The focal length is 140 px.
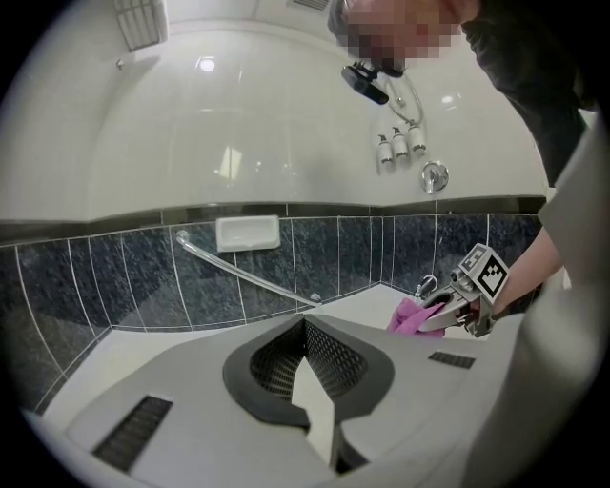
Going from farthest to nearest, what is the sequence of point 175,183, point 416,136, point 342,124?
1. point 342,124
2. point 416,136
3. point 175,183

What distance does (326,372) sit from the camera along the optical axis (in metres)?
0.07

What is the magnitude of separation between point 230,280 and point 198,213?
0.880ft

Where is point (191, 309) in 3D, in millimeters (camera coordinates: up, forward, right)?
(-264, 448, -423)

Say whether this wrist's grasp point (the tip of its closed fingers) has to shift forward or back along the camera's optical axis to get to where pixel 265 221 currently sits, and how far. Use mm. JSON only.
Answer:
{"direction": "forward", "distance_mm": 410}

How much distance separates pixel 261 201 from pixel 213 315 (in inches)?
19.04

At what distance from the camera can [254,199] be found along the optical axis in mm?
511

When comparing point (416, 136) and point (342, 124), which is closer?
point (416, 136)

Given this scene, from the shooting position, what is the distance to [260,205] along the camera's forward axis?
52.1cm

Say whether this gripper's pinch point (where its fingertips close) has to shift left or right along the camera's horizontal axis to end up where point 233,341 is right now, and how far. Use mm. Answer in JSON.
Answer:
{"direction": "left", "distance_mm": 47}

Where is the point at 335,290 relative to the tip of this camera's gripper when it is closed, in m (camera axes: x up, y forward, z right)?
(-0.192, 0.579, 0.163)

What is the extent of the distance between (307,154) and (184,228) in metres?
0.57

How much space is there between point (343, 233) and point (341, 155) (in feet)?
1.27

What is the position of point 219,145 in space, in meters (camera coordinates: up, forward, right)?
(0.359, 0.438, -0.302)

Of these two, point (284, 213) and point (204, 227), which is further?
point (284, 213)

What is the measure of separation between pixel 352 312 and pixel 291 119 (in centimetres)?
93.3

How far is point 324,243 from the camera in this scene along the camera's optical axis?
2.109 ft

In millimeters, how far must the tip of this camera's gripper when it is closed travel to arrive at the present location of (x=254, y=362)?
62

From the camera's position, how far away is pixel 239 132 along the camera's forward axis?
1.505ft

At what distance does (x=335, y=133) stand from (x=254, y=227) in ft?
2.01

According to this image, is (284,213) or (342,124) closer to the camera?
(284,213)

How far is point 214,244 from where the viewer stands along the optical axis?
1.552 feet

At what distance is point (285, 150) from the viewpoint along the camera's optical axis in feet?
1.76

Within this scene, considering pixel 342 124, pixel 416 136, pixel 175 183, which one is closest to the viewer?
pixel 175 183

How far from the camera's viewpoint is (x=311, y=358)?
9.1 centimetres

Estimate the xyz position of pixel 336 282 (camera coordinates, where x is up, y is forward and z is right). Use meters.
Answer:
(-0.206, 0.690, 0.180)

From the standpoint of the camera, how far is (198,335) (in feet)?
1.46
